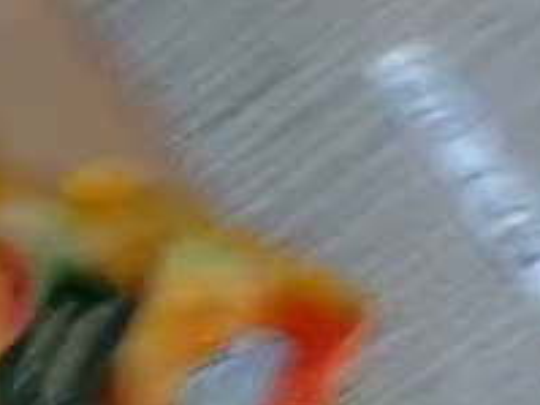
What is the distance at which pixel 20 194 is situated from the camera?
20.6 centimetres

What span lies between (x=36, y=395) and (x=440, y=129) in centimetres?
10.5

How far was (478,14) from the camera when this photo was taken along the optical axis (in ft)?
0.614

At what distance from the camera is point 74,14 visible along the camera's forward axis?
0.697 ft

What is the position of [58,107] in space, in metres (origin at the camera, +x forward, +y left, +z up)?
(0.209, 0.050, 0.022)

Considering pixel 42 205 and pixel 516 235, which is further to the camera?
pixel 42 205

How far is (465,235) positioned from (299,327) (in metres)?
0.039

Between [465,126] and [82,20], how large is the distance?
3.64 inches

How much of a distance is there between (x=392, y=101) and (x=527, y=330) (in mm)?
55

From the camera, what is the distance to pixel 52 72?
0.211 meters

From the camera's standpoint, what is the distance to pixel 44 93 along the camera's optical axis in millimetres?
211

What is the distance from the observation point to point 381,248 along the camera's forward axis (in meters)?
0.183

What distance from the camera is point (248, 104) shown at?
0.197m

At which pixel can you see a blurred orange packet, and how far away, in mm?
[96, 346], 191 mm

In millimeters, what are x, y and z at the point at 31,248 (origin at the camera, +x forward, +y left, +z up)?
(201, 55, -11)

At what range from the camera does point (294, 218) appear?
0.189 metres

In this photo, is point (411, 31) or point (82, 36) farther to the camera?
point (82, 36)

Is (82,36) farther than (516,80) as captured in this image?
Yes
